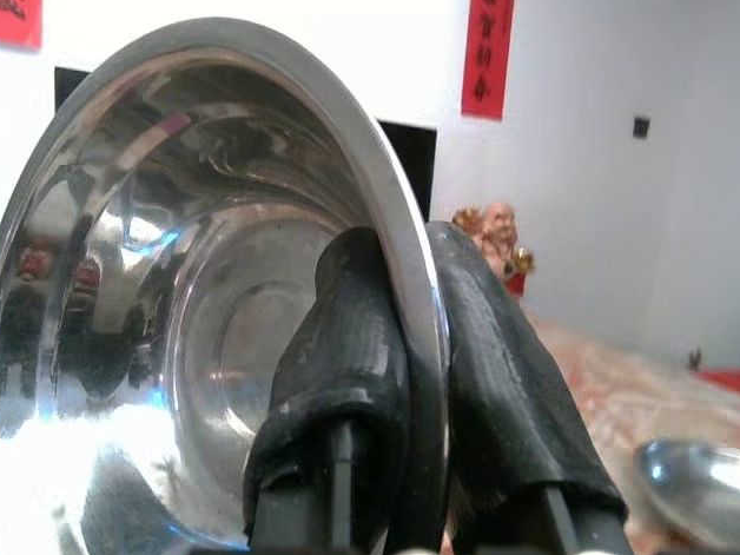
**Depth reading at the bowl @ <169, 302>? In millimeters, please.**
145

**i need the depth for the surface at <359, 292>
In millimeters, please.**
62

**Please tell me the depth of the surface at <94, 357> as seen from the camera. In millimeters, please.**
147

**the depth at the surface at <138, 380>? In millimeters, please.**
147

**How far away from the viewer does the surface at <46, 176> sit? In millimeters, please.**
132

